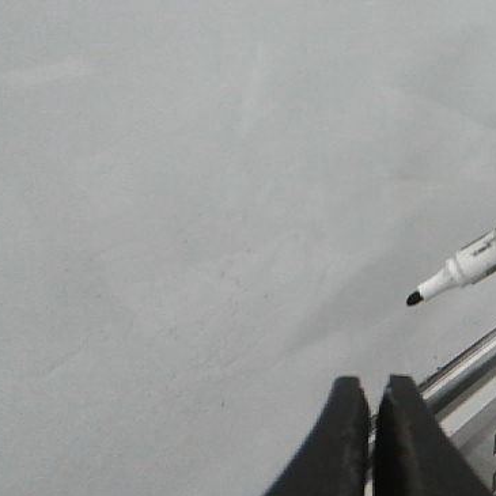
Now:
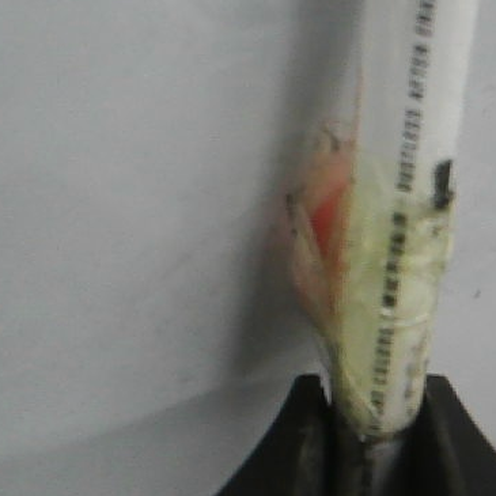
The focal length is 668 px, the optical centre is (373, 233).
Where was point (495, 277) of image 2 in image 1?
[230, 393]
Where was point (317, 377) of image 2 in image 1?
on the gripper
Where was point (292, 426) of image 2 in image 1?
on the gripper
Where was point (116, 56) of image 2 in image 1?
[0, 407]
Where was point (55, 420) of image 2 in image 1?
out of view
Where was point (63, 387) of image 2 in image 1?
out of view
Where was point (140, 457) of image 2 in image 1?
out of view
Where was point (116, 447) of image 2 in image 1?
out of view
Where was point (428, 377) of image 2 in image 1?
on the gripper
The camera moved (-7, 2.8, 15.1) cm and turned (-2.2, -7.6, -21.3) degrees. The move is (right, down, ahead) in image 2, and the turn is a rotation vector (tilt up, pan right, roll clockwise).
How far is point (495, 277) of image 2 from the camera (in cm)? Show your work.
Same point in image 1: (230, 393)
Lens distortion: small
With the camera's turn undone = (230, 393) rotated by (2.2, 7.6, 21.3) degrees = (277, 318)
Shift in x = 277 - 495 = -218 px
Pixels from centre = 277 - 373 = -96 px
Depth = (focal length * move right - pixels from centre * move ahead) / shift = (668 * (-7) - (-96) * 15.1) / (-218) = (-4676 - (-1449.6)) / (-218) = -3226.4 / (-218) = 14.8 cm
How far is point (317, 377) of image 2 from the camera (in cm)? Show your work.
Same point in image 1: it moves with the camera, so can't triangulate
Estimated depth: about 11.0 cm
